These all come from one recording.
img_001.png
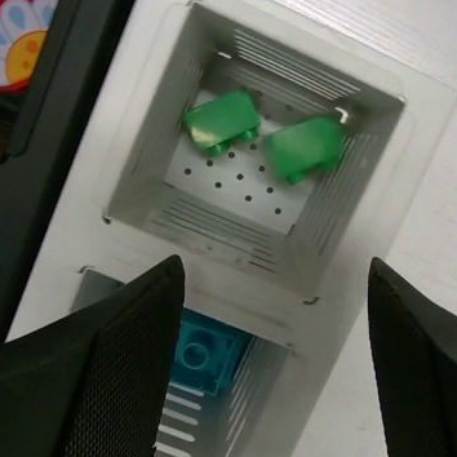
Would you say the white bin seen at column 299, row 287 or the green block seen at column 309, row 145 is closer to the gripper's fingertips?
the white bin

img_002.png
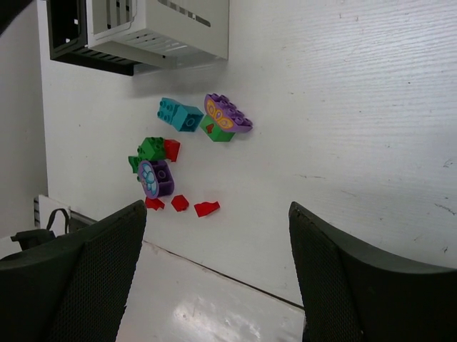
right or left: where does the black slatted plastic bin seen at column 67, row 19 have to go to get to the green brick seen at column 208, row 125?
right

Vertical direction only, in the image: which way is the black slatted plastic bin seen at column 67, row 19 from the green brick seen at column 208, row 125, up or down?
up

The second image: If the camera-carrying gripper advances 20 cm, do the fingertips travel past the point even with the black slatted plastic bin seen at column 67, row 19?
no

